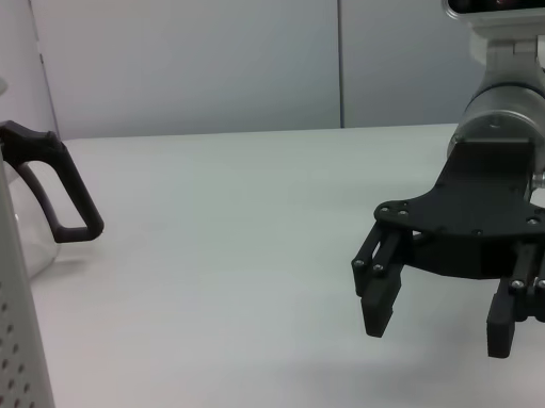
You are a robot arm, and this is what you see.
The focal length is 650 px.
The scene depth at the surface at [474, 311] is 43.1 centimetres.
From where the picture was taken, the surface at [484, 386] is about 36.5 centimetres away.
The surface at [497, 325] and the surface at [249, 153] sit about 52.6 centimetres from each other.
From the lens, the surface at [497, 325] is about 25.4 centimetres away.
By my estimate, the surface at [258, 65] is 84.4 centimetres from the camera.
From the viewpoint of this photo, the surface at [372, 126] is 87.2 centimetres away.
